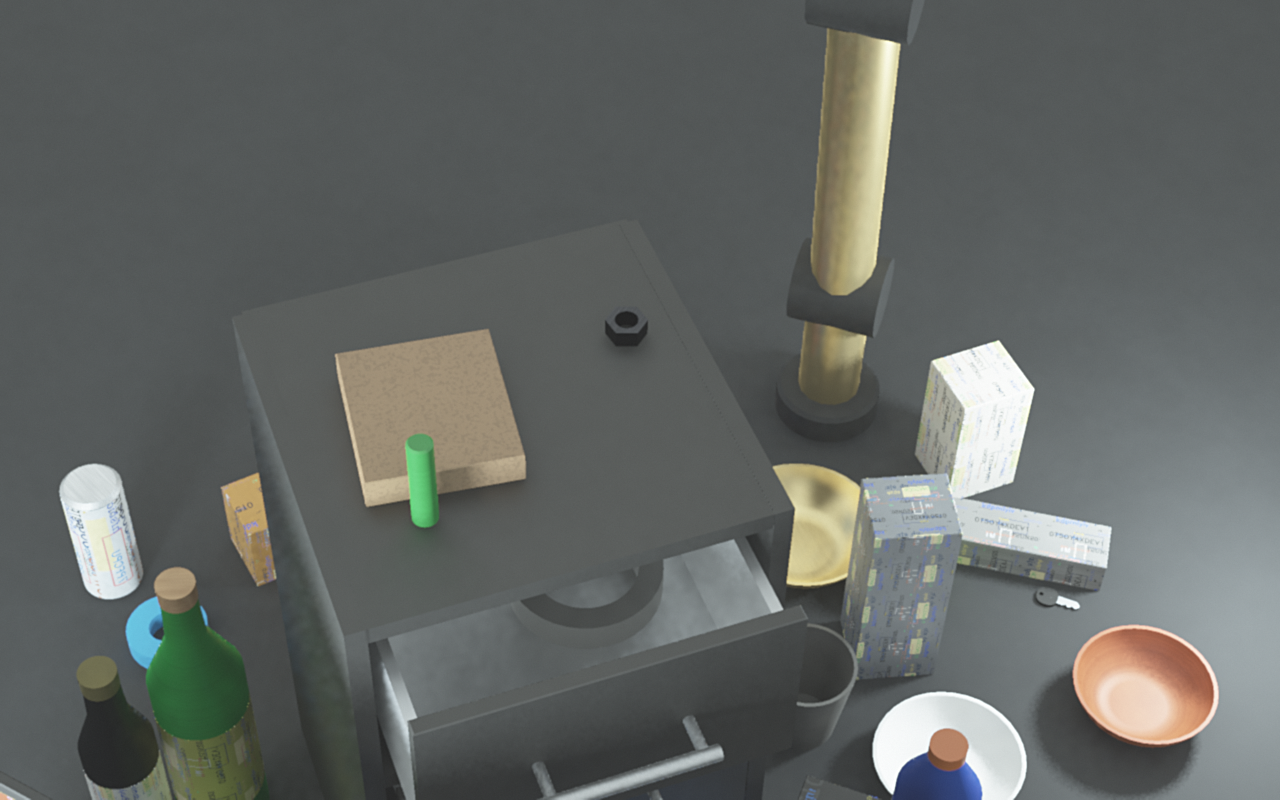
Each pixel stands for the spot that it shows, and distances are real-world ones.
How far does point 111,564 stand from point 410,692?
0.542 m

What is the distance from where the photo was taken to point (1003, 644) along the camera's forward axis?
6.383ft

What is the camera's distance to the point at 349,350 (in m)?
1.477

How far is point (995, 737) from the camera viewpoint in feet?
6.107

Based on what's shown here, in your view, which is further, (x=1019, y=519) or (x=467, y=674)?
(x=1019, y=519)

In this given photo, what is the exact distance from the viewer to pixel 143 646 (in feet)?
6.237

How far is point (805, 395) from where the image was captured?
6.890 ft

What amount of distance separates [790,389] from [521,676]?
685 millimetres

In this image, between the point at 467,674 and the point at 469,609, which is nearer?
the point at 469,609

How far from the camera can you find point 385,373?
1.431 metres

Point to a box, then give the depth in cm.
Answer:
[432,404], 141.3 cm

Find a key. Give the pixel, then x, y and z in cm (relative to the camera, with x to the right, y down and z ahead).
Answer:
(1053, 599), at (38.0, 18.3, 197.7)

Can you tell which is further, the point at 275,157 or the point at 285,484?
the point at 275,157

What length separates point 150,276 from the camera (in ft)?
7.358

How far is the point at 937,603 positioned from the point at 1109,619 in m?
0.215

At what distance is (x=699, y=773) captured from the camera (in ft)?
4.719

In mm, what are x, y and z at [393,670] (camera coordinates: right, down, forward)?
(-155, 170, 1351)

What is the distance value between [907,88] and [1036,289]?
34.4cm

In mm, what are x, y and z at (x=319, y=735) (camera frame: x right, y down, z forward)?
(-252, 264, 1693)
